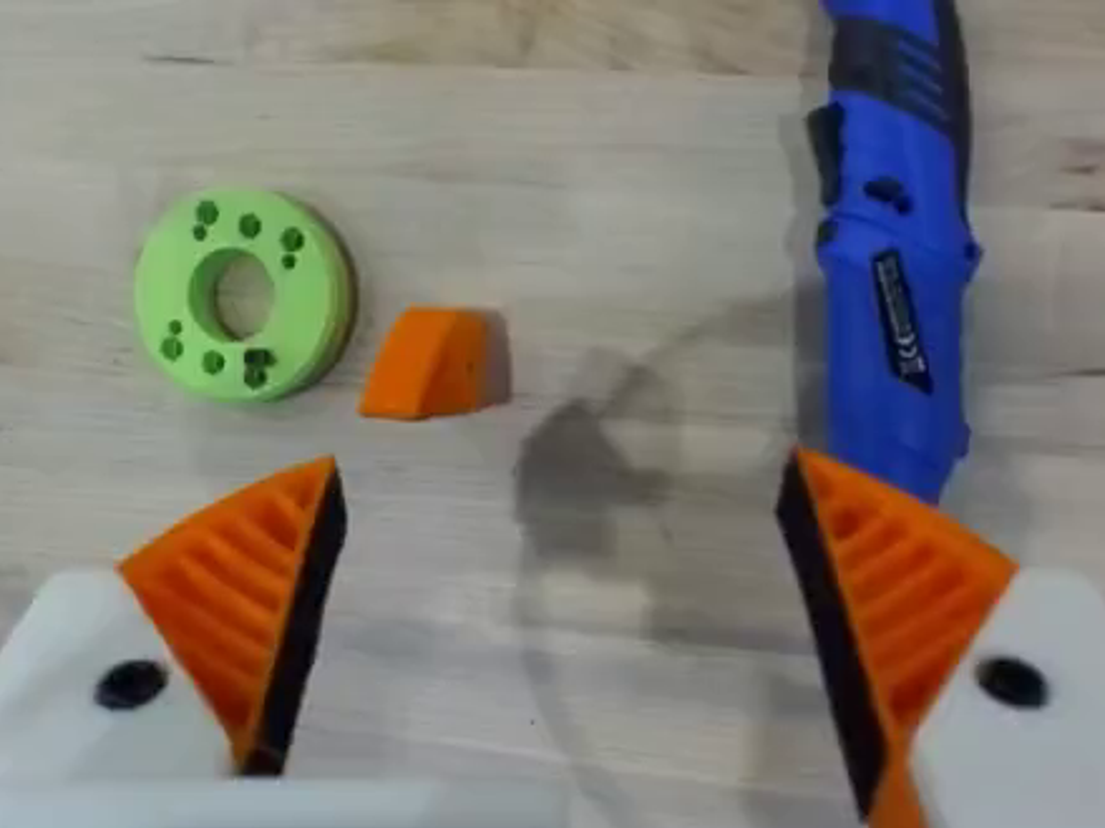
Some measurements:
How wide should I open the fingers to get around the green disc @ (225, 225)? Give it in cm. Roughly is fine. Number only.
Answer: 9
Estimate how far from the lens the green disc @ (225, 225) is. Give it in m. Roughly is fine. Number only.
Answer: 0.37
